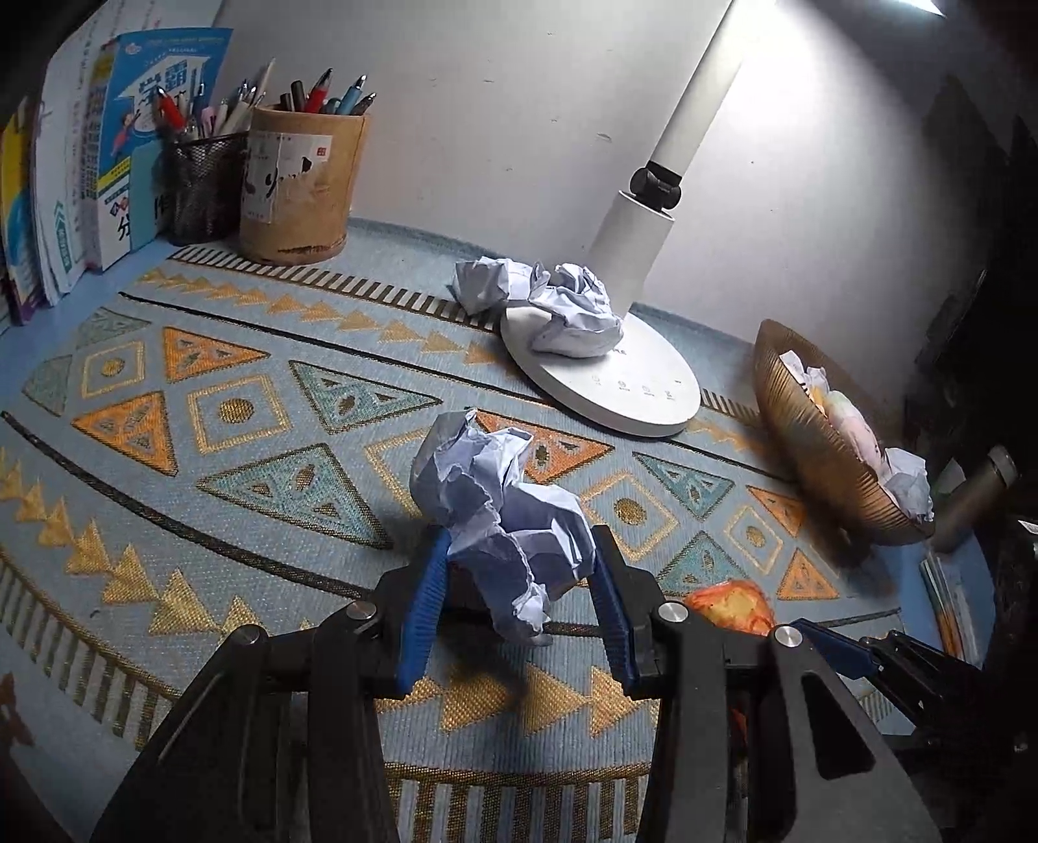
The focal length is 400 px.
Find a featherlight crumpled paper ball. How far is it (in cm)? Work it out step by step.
Location: (499, 512)
Edge pixels: (437, 419), (559, 597)
Apparent span = √((559 - 437)² + (597 - 419)²) = 216 px
True span ≈ 6.7 cm
Depth = focal length · true span / apparent span = 400 · 6.7 / 216 = 12.4 cm
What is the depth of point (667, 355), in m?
0.301
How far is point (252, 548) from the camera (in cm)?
11.9
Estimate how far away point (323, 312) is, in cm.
22.5
